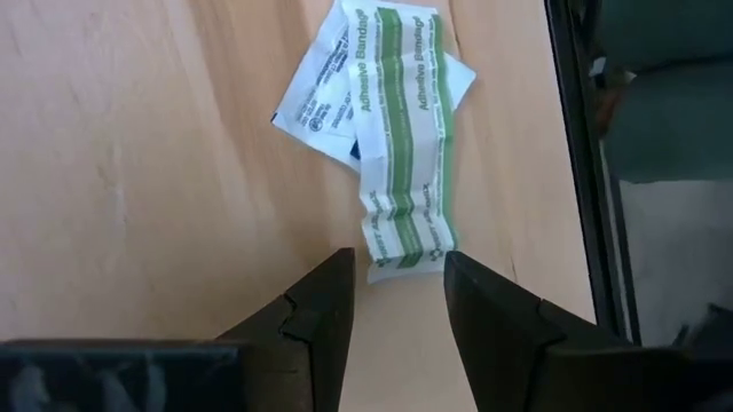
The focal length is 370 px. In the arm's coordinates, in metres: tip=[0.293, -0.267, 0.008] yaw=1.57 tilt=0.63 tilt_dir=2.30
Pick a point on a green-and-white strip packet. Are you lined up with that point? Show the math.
Green-and-white strip packet: at (395, 61)
Spot straight below the gripper: (391, 271)
Gap right in the image ≈ -0.002 m
Gap up in the image ≈ 0.064 m
Image right, in the arm's axes = (cos(yaw), sin(yaw)) = (cos(1.57), sin(1.57)) = (0.001, 1.000)
Image up, in the arm's axes = (-sin(yaw), cos(yaw)) = (-1.000, 0.001)
Move = gap right · image right + gap up · image up = -0.002 · (0.001, 1.000) + 0.064 · (-1.000, 0.001) = (-0.064, -0.002) m
Goal = tip + move = (0.293, -0.267) + (-0.064, -0.002) = (0.229, -0.269) m
Distance to move = √((-0.064)² + (-0.002)²) = 0.064 m
Lined up (within 0.02 m)? 0.064 ≥ 0.02, so no
